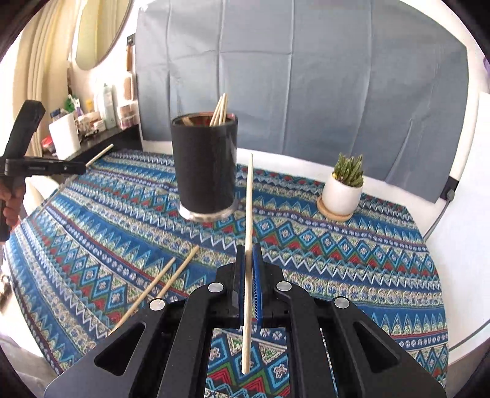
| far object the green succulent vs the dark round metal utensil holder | the green succulent |
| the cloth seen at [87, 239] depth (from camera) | 10.1 inches |
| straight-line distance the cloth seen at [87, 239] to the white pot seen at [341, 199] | 18.9 inches |
